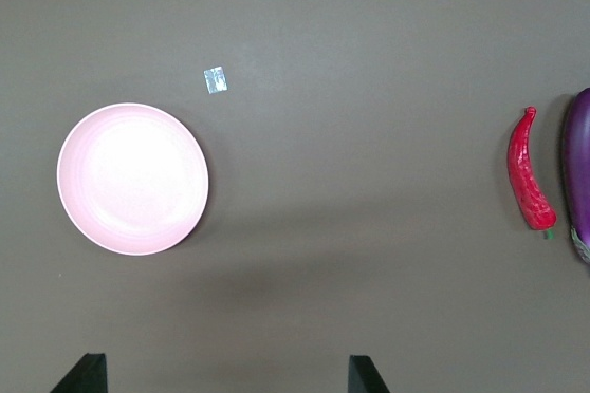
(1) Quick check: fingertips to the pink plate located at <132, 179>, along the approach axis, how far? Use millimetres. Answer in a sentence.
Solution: For the fingertips to be even with the pink plate located at <132, 179>, the arm must advance 393 mm.
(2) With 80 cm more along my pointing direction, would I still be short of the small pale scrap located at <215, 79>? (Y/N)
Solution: N.
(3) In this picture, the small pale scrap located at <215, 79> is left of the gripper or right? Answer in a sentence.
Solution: To line up with the small pale scrap located at <215, 79>, the gripper must shift left.
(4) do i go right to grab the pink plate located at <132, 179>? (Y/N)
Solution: N.
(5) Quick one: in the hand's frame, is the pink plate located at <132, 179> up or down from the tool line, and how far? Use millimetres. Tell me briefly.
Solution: You'd move 69 mm up.
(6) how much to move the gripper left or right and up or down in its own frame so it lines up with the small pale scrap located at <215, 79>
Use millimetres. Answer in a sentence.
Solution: It's 42 mm left and 197 mm up in the gripper's frame.
